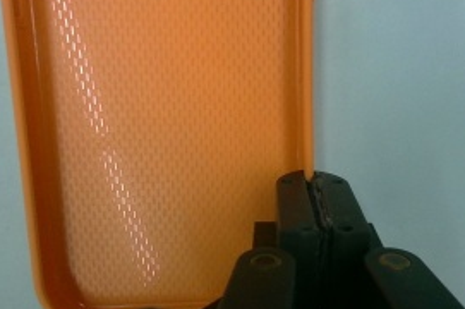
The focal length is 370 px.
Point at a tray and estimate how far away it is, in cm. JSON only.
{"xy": [160, 59], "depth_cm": 8.8}
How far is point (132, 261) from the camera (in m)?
0.094
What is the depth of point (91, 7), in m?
0.085
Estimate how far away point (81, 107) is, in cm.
8.8
